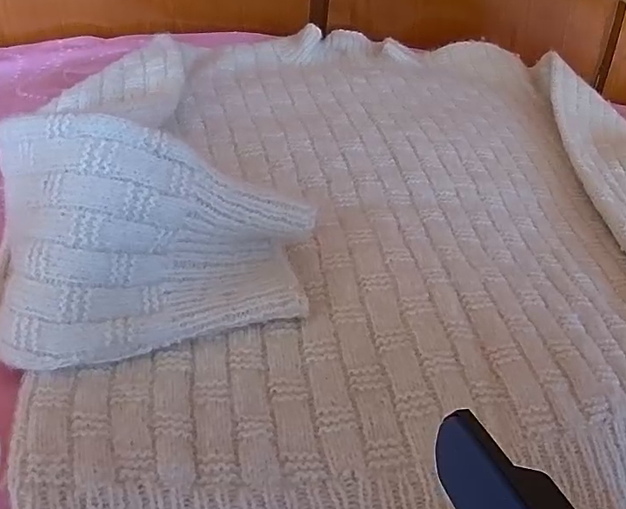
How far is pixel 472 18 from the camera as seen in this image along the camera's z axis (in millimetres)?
569

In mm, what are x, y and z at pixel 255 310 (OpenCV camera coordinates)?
(-27, 26, 246)

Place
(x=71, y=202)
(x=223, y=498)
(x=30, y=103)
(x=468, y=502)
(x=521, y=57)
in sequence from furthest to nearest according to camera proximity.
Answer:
(x=521, y=57), (x=30, y=103), (x=71, y=202), (x=223, y=498), (x=468, y=502)

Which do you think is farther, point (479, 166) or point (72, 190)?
point (479, 166)

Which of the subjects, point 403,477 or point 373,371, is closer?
point 403,477

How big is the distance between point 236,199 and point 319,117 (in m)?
0.18

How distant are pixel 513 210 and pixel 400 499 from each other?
0.23 metres

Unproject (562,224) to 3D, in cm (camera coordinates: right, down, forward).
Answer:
(17.5, -2.1, 34.5)

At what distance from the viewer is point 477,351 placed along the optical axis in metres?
0.25

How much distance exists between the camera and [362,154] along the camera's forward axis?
1.220 ft

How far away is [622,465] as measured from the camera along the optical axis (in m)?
0.21

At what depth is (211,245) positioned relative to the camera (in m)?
0.25

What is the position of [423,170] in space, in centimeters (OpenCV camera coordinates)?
(7.9, -5.9, 37.1)

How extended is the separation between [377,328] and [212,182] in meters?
0.10

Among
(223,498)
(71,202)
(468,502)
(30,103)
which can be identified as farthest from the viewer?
(30,103)

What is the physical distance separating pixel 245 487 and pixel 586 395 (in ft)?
0.56

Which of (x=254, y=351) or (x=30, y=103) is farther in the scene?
(x=30, y=103)

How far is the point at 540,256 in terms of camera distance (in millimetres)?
315

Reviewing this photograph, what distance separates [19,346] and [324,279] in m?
0.15

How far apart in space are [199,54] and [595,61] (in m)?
0.52

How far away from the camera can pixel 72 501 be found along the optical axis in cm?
16.2

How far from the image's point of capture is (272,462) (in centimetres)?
19.4

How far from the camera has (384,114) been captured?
42.1 cm
